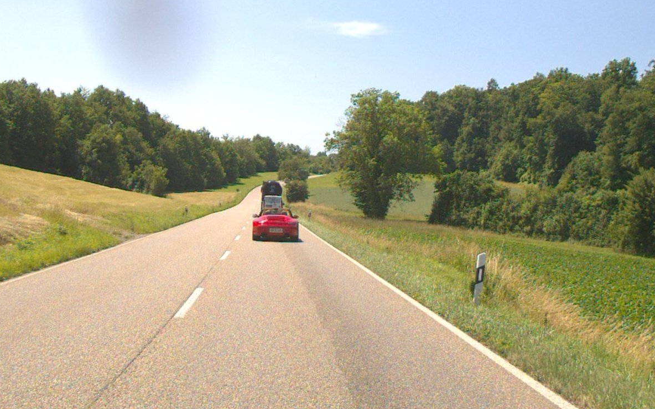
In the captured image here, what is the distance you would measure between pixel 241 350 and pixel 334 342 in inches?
46.0

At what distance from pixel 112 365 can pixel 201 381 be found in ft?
3.87

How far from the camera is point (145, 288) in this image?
51.0ft

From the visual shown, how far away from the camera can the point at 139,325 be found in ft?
36.9

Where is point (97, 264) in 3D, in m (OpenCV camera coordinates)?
(-5.49, 1.37, 21.16)

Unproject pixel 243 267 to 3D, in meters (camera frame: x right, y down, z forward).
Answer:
(-2.01, 1.42, 21.12)

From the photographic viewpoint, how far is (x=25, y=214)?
3539 centimetres

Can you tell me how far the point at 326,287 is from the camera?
1630cm

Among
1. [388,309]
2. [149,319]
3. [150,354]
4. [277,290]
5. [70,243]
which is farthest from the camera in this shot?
[70,243]

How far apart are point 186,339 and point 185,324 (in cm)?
123

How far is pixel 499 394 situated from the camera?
739cm

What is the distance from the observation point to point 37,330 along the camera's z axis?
10.6 m

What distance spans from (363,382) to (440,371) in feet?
3.27

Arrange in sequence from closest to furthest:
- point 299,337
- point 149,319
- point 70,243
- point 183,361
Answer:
1. point 183,361
2. point 299,337
3. point 149,319
4. point 70,243

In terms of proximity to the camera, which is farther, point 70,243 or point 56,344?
point 70,243

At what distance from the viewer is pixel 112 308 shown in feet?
42.3

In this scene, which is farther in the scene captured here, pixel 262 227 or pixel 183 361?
pixel 262 227

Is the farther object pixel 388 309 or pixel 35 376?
pixel 388 309

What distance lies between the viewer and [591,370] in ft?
26.0

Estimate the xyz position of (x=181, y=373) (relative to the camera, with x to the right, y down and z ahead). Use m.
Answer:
(-1.34, 1.46, 8.12)

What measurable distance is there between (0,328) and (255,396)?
4.96 m

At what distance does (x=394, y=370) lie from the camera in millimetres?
8410

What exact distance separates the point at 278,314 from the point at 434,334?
2.49m
